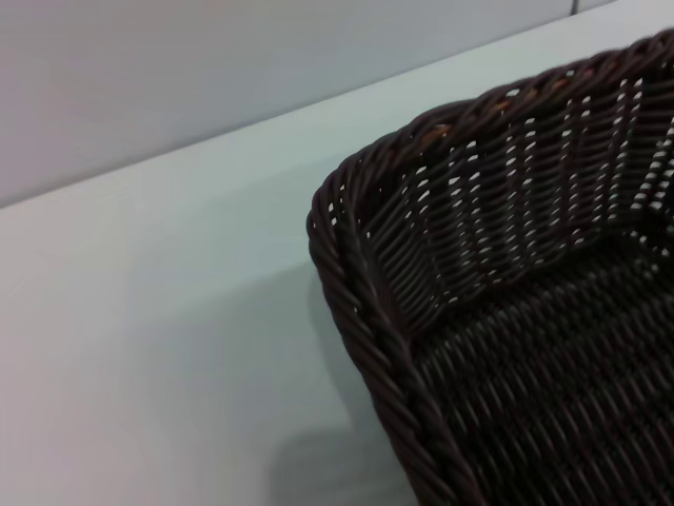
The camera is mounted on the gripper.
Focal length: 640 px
Q: Checking: how far is the spot at [476, 232] from my camera right now?
A: 37.4cm
Q: Give me the range from the camera to the spot at [463, 247].
A: 37.8cm
Q: Does the gap between the lens and the spot at [21, 463] exceed 70cm? True or false?
A: false
Q: Report the depth value at the spot at [125, 220].
A: 49.4cm
Q: Find the depth of the spot at [136, 242].
A: 48.0cm
Q: Find the depth of the spot at [44, 228].
A: 50.1cm
Q: What depth would a depth sensor at the camera report for the spot at [460, 313]?
A: 40.3cm
